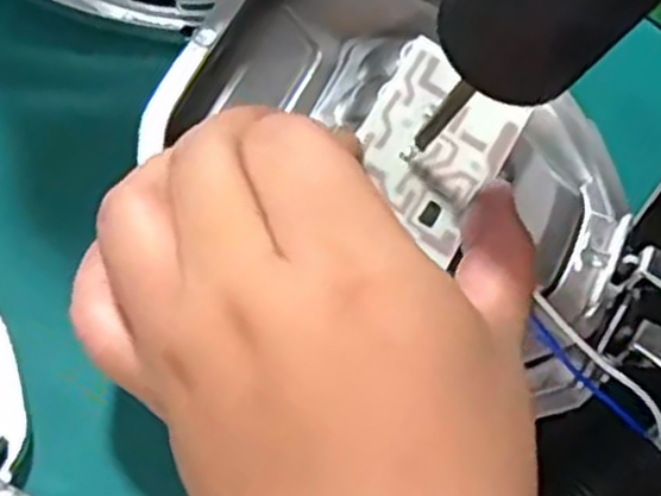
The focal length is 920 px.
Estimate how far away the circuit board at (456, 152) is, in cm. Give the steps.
Opposite edges: (529, 107), (440, 268)
Real size ≈ 5.0 cm
Apparent size = √((529 - 440)² + (268 - 107)²) = 184 px
Distance from the camera = focal length · real size / apparent size = 920 · 5.0 / 184 = 25.0 cm
